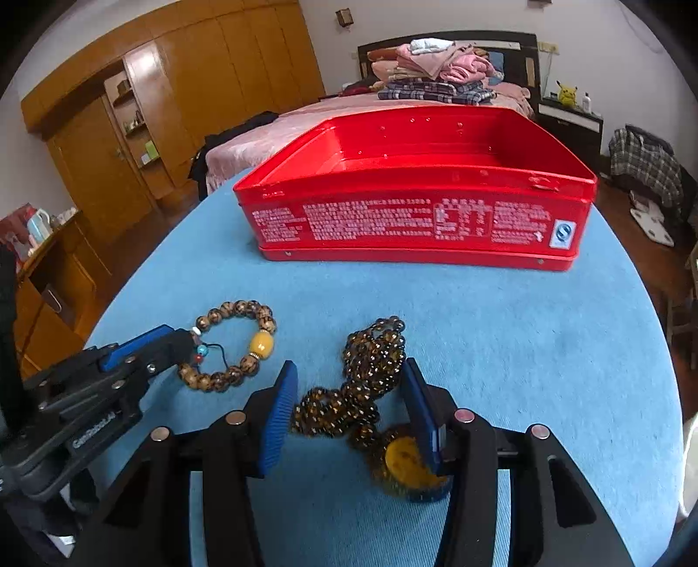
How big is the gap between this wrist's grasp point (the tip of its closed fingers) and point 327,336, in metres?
0.027

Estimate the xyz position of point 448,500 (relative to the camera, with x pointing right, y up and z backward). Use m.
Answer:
(0.039, -0.080, -0.077)

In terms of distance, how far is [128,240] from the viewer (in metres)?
2.199

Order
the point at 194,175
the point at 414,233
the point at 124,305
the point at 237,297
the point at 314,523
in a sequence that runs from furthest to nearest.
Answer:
the point at 194,175, the point at 124,305, the point at 237,297, the point at 414,233, the point at 314,523

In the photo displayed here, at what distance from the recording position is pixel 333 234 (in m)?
0.171

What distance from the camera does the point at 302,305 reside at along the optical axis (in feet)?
0.550

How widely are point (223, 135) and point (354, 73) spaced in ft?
6.715

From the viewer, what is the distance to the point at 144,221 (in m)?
2.466

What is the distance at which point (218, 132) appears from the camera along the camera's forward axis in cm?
233.6

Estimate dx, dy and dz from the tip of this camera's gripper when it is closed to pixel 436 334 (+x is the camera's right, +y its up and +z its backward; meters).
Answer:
(0.044, 0.018, -0.003)

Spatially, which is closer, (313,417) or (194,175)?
(313,417)

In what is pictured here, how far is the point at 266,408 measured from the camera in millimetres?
80

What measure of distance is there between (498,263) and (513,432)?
0.372 feet

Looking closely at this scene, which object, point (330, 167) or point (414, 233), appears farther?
point (330, 167)

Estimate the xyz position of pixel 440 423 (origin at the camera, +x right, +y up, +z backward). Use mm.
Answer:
(27, -37, -70)

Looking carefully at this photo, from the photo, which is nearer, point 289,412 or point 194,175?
point 289,412

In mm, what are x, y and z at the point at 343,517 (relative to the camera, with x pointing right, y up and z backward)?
(-2, -89, -81)

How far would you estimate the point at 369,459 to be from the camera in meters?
0.096

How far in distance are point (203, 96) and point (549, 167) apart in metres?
3.284

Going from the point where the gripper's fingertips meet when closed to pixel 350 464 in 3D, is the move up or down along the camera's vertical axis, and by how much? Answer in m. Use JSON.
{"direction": "down", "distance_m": 0.034}

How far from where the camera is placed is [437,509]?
0.249ft

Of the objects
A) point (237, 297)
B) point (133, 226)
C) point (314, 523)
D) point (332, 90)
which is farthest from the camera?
point (332, 90)

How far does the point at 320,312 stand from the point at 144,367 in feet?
0.351

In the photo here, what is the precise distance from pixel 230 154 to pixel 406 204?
120.5 centimetres

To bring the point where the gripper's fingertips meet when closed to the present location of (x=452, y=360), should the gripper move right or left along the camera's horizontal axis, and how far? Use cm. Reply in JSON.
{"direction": "right", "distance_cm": 4.9}

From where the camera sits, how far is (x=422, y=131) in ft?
0.922

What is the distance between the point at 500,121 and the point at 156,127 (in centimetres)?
314.5
